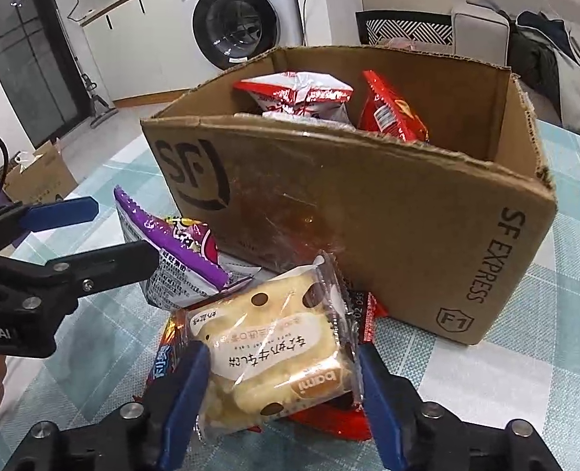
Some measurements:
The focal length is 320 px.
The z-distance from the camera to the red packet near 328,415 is 12 centimetres.
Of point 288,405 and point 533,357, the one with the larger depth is point 533,357.
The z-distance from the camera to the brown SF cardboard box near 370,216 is 12 centimetres.
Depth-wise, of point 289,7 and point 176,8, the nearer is point 289,7.
